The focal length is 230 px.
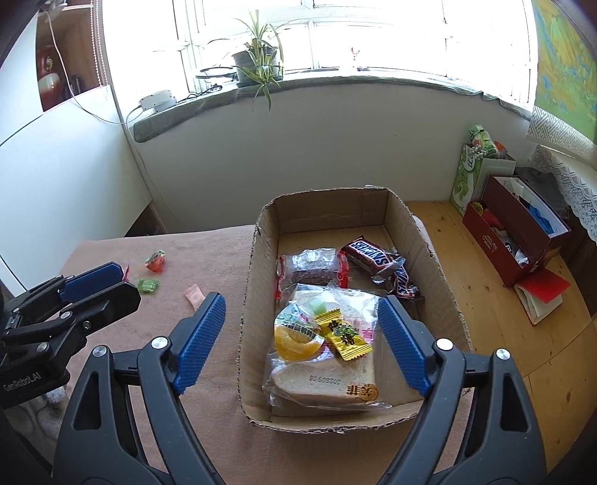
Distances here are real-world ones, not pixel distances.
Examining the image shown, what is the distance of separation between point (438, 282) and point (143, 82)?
111.8 centimetres

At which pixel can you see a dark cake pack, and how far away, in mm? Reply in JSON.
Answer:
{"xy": [311, 268], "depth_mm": 239}

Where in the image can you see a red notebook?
(545, 294)

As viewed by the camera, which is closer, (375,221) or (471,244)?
(375,221)

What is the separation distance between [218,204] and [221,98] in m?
0.380

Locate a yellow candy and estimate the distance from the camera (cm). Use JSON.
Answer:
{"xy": [343, 335], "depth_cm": 16.2}

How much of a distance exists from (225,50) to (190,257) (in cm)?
136.1

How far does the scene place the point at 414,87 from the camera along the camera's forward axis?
508mm

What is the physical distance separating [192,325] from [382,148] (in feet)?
2.341

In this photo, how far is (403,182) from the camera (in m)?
0.726

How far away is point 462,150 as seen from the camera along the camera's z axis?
24.10 inches

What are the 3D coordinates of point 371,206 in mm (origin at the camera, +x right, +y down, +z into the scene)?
(99, -39, 304)

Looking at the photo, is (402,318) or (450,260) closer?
(402,318)

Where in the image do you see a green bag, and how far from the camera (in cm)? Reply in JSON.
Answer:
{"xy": [484, 141], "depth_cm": 50.3}

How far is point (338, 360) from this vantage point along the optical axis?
153 millimetres

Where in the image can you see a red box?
(514, 238)

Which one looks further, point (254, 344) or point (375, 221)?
point (375, 221)

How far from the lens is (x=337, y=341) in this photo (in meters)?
0.159

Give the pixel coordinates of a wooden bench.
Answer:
(496, 299)

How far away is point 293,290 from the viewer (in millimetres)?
218

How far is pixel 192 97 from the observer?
706mm

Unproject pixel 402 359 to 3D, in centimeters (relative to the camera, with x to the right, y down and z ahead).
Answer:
(4.2, 5.1, 7.8)

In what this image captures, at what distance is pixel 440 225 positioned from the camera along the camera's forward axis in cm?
66.5
